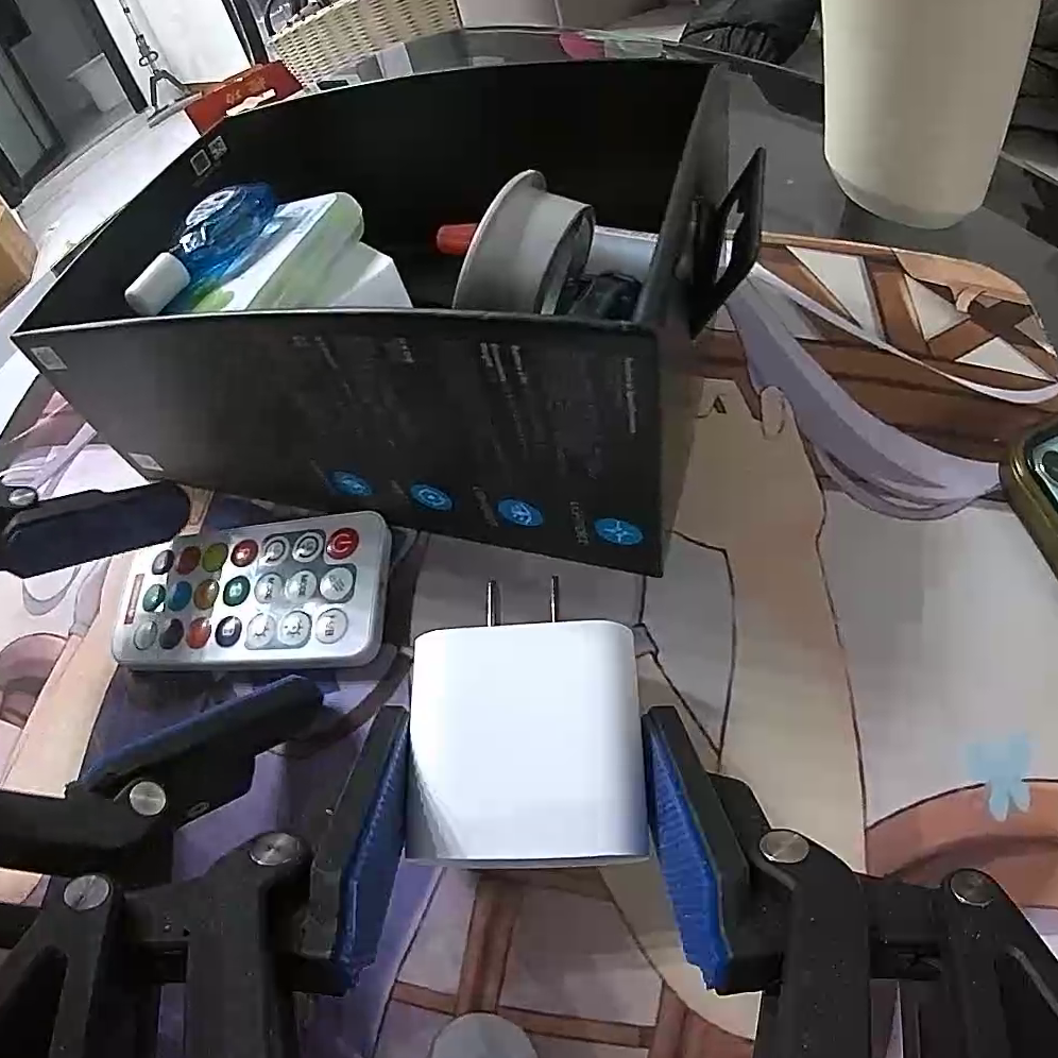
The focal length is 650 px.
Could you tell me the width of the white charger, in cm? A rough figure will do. 4 cm
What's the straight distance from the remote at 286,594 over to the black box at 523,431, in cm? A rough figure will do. 8 cm
